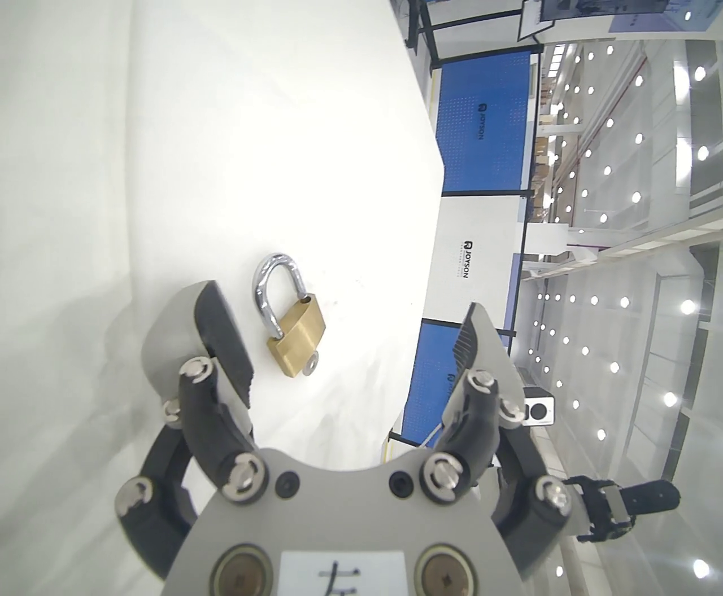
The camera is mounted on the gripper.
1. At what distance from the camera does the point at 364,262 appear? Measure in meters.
About 0.268 meters
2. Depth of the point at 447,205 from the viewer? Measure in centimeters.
About 268.8 centimeters
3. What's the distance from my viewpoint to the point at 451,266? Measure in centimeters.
About 267.3 centimeters
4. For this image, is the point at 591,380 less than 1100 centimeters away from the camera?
Yes
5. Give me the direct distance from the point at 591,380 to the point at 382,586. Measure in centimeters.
About 724.7 centimeters
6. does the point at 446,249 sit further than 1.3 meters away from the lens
Yes
